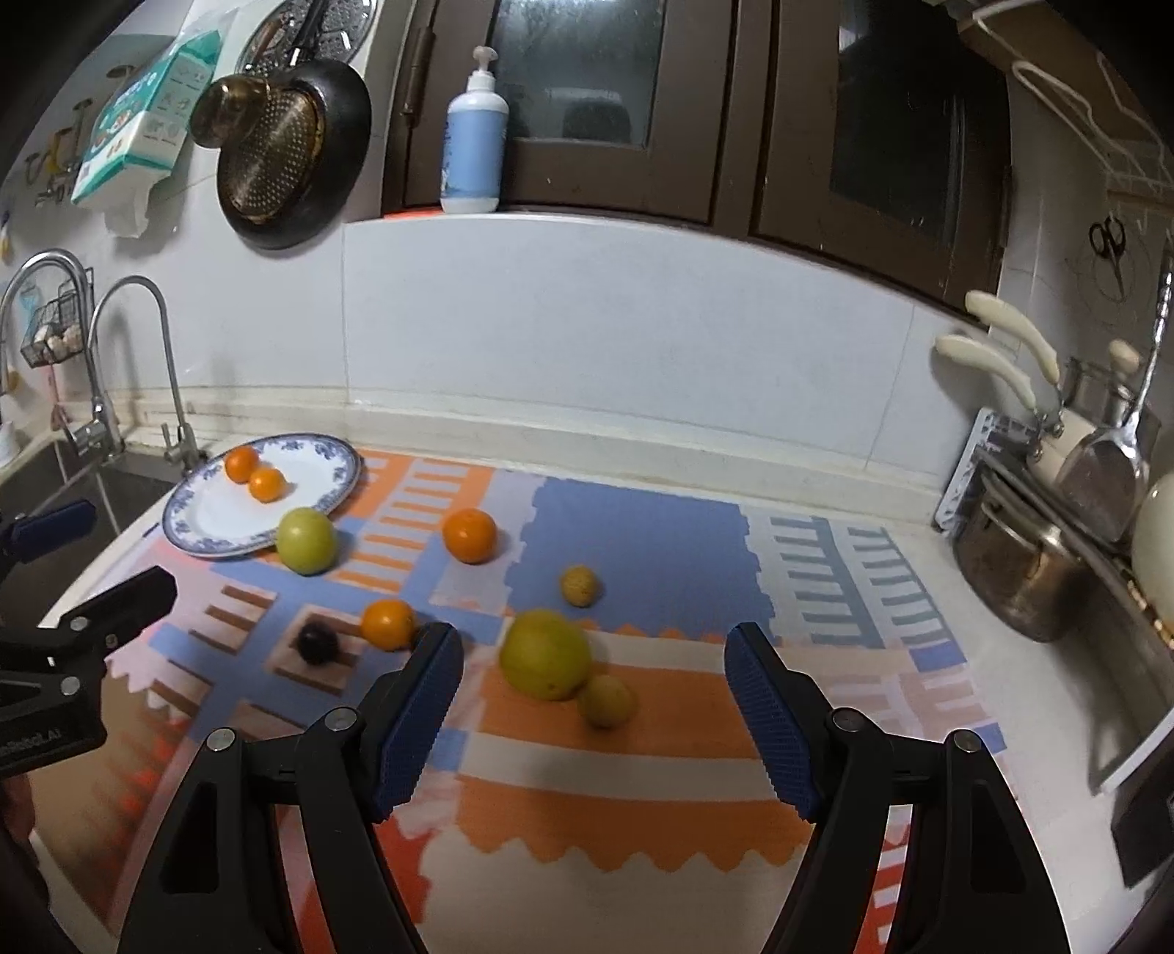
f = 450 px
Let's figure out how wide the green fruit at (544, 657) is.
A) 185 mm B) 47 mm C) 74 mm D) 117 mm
B
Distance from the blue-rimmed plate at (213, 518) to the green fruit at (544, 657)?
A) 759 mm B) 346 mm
B
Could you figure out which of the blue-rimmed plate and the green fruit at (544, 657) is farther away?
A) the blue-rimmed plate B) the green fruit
A
